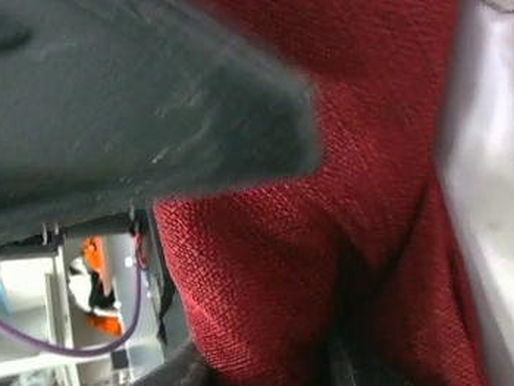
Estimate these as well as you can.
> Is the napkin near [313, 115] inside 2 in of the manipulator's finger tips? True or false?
false
